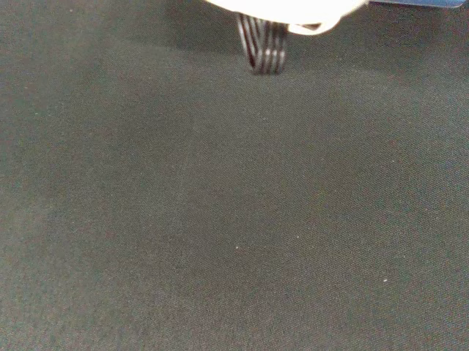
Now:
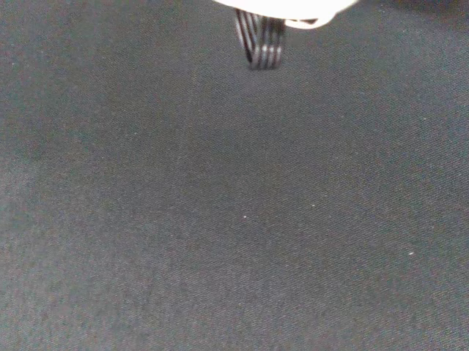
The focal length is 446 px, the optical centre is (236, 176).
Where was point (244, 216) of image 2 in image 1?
[236, 247]
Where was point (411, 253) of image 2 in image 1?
[385, 280]
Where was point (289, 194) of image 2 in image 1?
[276, 227]
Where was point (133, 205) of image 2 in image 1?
[137, 237]
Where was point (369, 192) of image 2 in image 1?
[347, 225]
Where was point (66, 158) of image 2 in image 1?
[79, 195]
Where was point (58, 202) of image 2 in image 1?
[70, 235]
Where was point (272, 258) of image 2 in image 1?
[261, 285]
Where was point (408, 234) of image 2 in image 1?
[382, 263]
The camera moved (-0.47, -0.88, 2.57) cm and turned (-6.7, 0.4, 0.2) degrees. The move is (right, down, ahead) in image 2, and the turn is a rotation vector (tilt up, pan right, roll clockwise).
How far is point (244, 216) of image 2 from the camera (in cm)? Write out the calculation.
In image 1: (236, 247)
Lens distortion: small
With the camera's turn undone = (236, 247) rotated by (6.7, -0.4, -0.2) degrees = (233, 194)
Shift in y = 194 − 216 = -22 px
Pixels from centre = 194 − 176 = 18 px
Depth = (focal length × move down − pixels from centre × move ahead) / shift = (446 × (-0.88) − 18 × 2.57) / (-22) = (-392.48 − 46.26) / (-22) = -438.74 / (-22) = 19.9 cm
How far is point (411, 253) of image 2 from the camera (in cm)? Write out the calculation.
In image 1: (385, 280)
Lens distortion: small
With the camera's turn undone = (385, 280) rotated by (6.7, -0.4, -0.2) degrees = (379, 226)
Shift in x = 379 − 411 = -32 px
Pixels from centre = 379 − 236 = 143 px
Depth = (focal length × move right − pixels from centre × move ahead) / shift = (446 × (-0.47) − 143 × 2.57) / (-32) = (-209.62 − 367.51) / (-32) = -577.13 / (-32) = 18.0 cm
